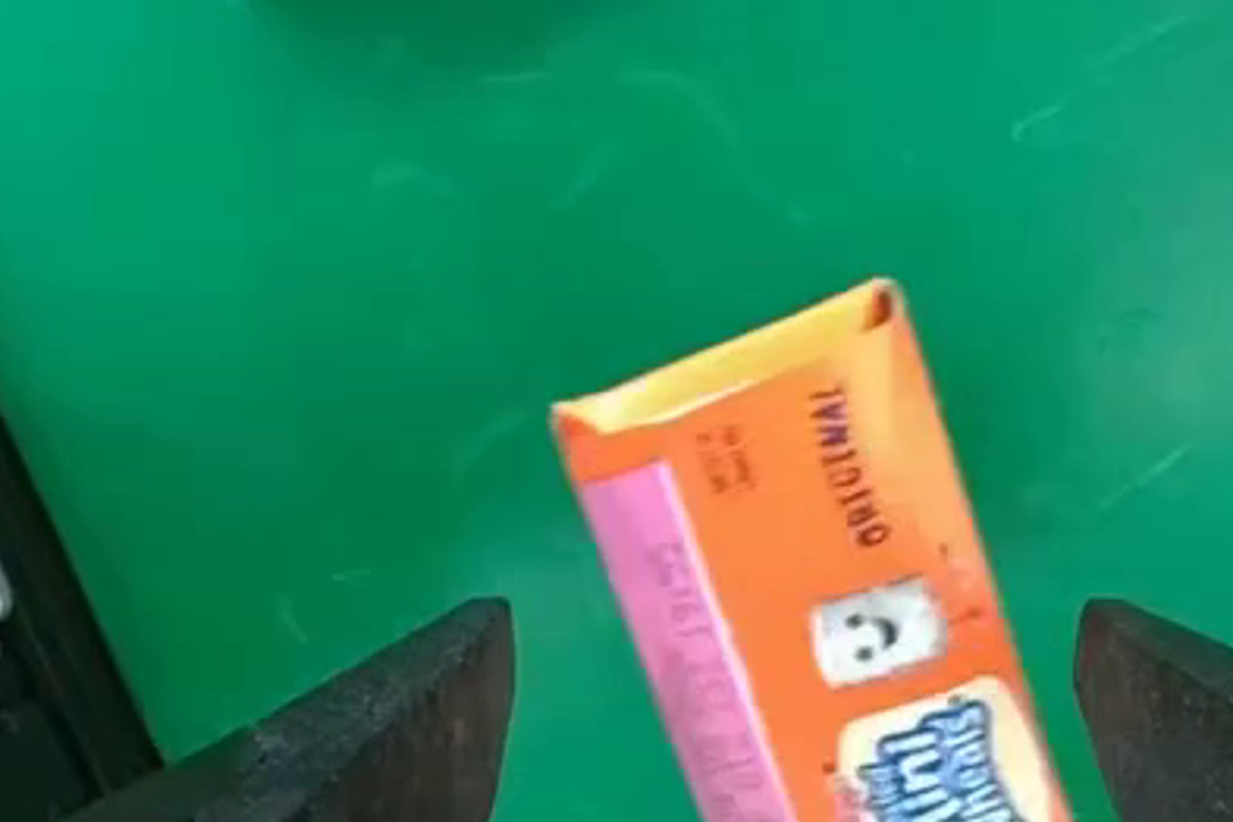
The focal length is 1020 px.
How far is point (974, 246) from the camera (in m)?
0.22
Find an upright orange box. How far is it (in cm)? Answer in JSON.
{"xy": [823, 629], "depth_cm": 11.1}
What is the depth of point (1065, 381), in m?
0.22
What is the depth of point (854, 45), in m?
0.21
